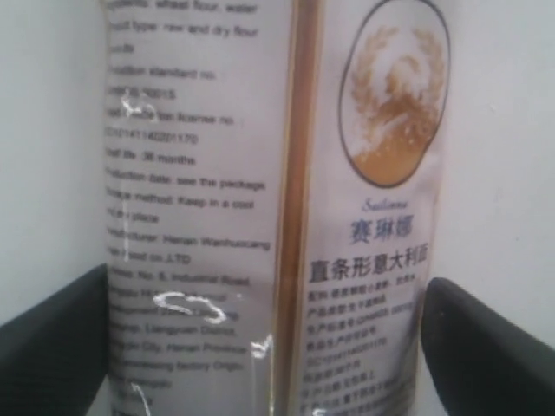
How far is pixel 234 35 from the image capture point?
3.36 inches

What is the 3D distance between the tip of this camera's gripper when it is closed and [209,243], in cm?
3.9

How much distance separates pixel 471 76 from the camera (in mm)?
116

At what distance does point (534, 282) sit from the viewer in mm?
128

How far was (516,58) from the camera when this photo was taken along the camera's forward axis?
11.6cm

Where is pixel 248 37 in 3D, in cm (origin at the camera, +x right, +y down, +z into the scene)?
(-0.6, -3.0, 8.6)

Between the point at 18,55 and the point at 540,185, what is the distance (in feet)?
0.465

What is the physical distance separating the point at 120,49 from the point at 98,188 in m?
0.038

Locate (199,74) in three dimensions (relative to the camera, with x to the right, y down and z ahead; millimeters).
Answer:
(-15, -23, 86)

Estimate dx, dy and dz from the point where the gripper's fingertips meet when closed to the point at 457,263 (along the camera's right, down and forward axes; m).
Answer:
(0.053, -0.010, 0.005)

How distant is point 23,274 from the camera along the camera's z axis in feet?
0.362

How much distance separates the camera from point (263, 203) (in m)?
0.091

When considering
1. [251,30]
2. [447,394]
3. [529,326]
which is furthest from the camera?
[529,326]

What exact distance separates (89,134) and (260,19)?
0.053m

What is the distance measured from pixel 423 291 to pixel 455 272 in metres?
0.014

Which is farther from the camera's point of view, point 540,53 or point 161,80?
point 540,53

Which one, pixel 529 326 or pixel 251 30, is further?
pixel 529 326

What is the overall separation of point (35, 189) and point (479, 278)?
124 mm

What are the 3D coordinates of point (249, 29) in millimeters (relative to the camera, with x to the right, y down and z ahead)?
(-6, -32, 85)

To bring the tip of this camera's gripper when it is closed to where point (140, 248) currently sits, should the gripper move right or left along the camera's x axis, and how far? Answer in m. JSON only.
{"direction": "left", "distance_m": 0.029}

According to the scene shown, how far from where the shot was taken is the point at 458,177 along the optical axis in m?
0.121

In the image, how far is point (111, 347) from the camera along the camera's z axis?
0.103m

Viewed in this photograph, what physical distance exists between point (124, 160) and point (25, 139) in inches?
1.33

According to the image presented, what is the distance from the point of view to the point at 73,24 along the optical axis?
0.103 metres

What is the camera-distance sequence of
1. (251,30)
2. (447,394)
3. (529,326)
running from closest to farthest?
1. (251,30)
2. (447,394)
3. (529,326)

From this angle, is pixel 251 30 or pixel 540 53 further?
pixel 540 53
